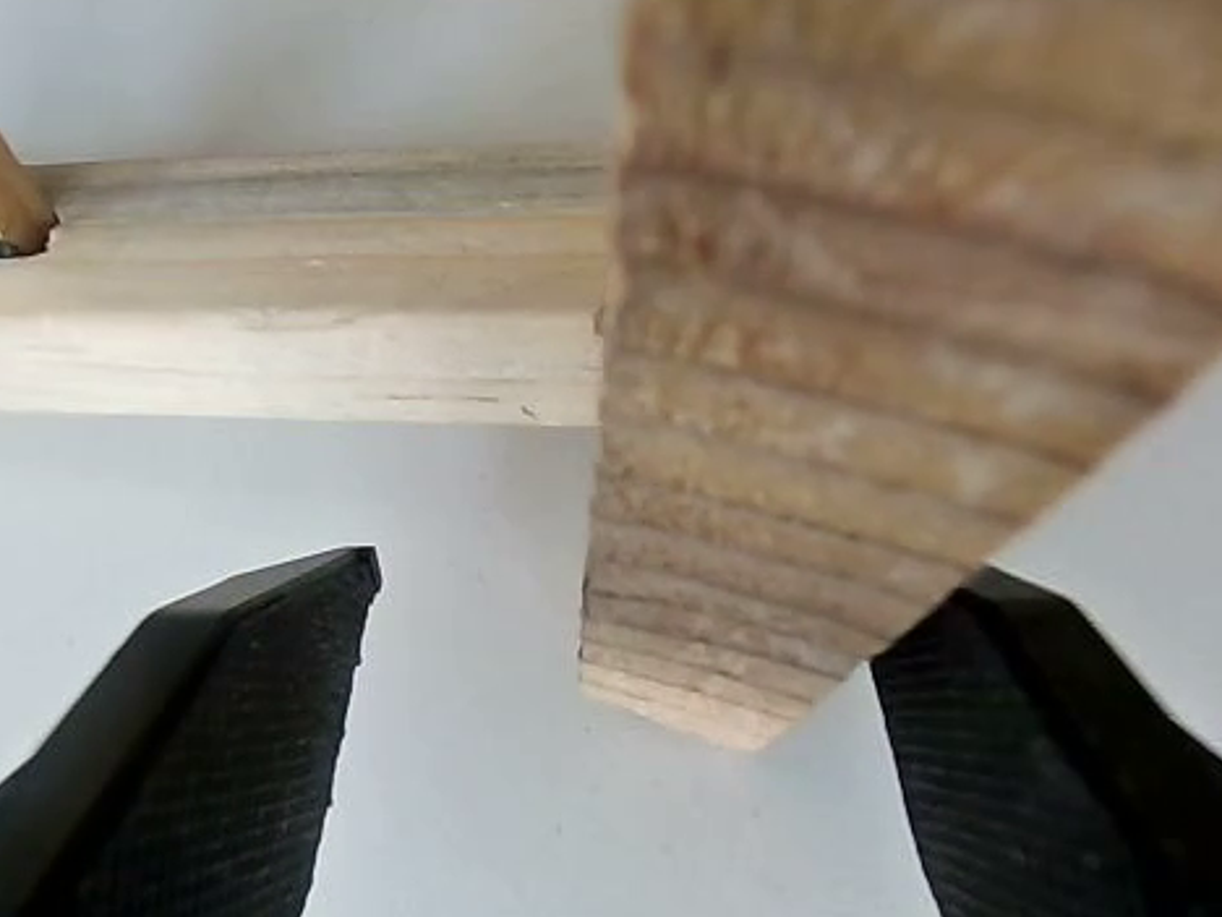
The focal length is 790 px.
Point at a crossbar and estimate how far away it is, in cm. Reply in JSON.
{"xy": [173, 309], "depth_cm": 10.4}
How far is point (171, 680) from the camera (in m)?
0.062
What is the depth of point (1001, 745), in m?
0.065
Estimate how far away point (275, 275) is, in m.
0.104
